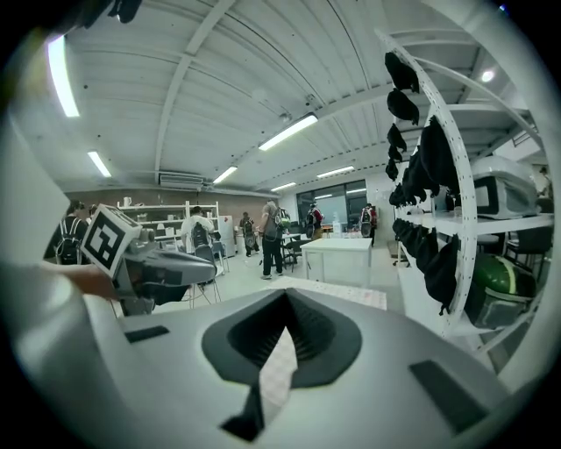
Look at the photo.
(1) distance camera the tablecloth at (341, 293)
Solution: 63.8 centimetres.
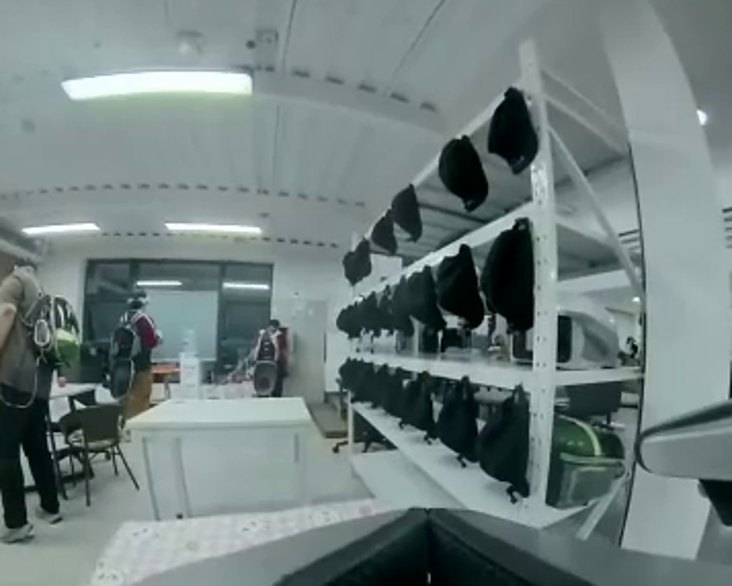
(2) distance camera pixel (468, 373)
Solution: 85.5 centimetres.
